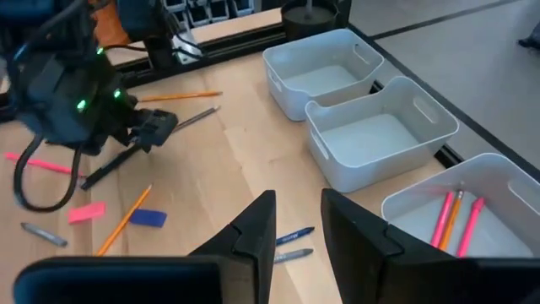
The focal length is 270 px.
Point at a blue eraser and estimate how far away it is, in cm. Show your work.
Position in the image: (148, 218)
Edges: (131, 215), (165, 220)
Size in the image = √((165 - 131)² + (220 - 215)²) = 34 px
Real size ≈ 5.2 cm
Depth = focal length × real size / size in the image = 270 × 5.2 / 34 = 41.3 cm
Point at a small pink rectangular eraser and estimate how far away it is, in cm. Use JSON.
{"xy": [93, 210], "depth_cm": 41.0}
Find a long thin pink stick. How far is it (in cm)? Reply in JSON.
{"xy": [445, 210], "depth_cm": 38.1}
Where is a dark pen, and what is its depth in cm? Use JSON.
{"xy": [302, 232], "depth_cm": 37.8}
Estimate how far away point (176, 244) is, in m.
0.377
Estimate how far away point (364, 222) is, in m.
0.075
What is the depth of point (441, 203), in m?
0.393
